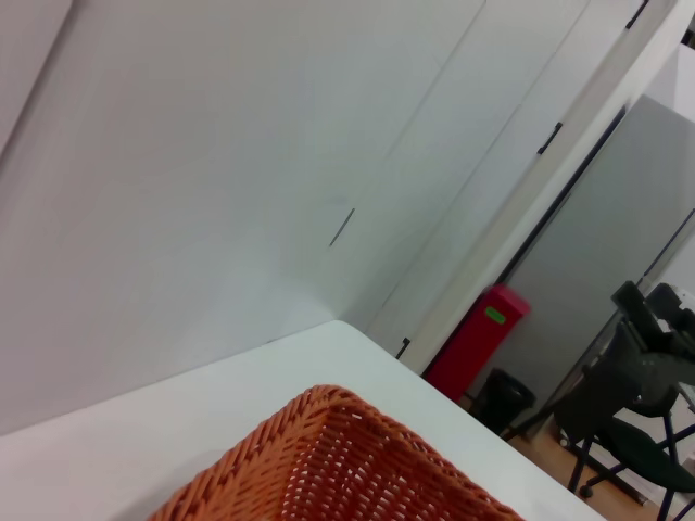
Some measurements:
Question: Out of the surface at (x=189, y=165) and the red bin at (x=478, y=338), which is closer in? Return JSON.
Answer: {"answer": "surface at (x=189, y=165)"}

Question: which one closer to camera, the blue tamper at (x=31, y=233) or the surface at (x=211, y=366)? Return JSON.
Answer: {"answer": null}

